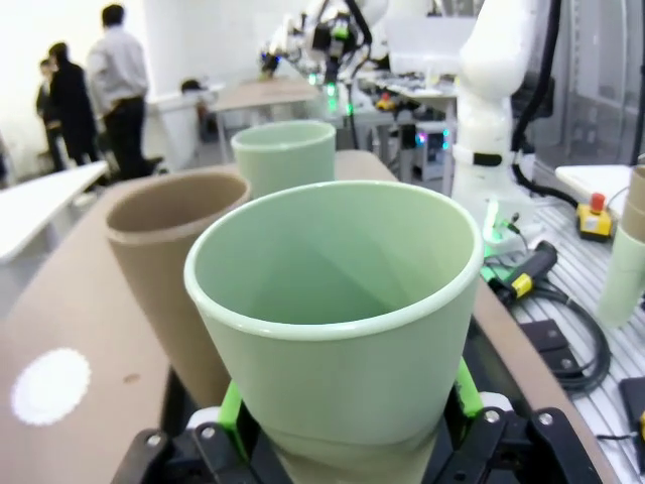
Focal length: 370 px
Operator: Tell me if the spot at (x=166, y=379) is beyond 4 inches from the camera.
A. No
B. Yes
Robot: B
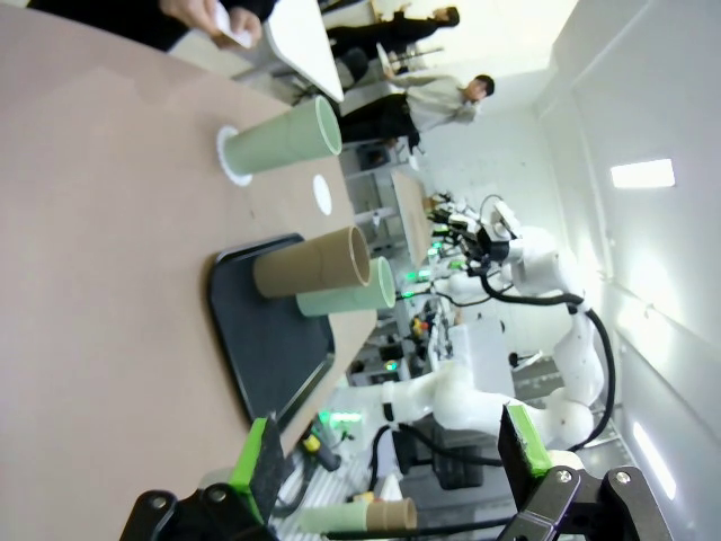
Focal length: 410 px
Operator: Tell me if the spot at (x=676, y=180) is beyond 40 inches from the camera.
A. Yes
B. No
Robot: A
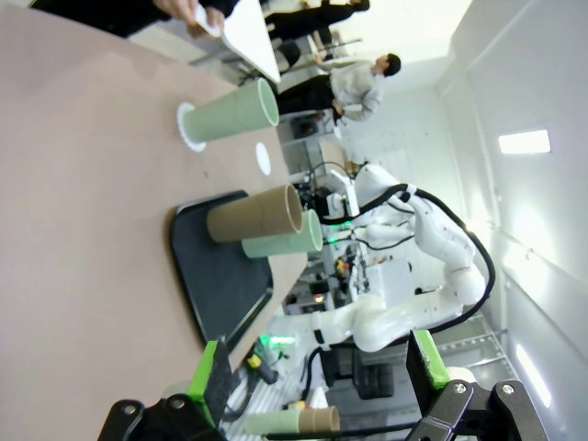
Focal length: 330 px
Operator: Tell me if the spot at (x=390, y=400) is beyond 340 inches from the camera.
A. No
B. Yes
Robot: A
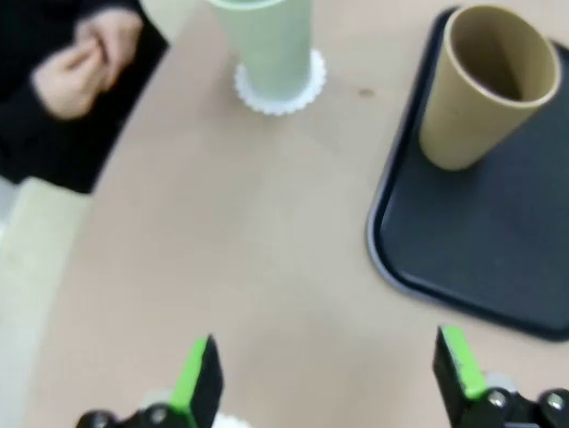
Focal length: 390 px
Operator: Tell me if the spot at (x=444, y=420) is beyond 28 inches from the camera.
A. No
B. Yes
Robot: A
